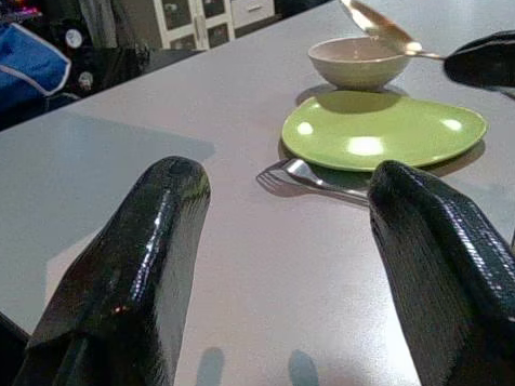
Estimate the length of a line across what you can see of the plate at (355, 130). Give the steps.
Real size ≈ 21.2 cm
Opposite edges: (284, 127), (480, 138)
Apparent size = sqrt((480 - 284)^2 + (138 - 127)^2) = 196 px
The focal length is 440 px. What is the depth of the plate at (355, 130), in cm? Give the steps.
Depth = focal length * real size / apparent size = 440 * 21.2 / 196 = 47.6 cm
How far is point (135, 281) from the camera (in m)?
0.061
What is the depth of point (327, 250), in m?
0.338
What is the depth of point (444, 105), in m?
0.532
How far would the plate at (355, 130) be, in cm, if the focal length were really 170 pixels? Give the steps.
Depth = focal length * real size / apparent size = 170 * 21.2 / 196 = 18.4 cm
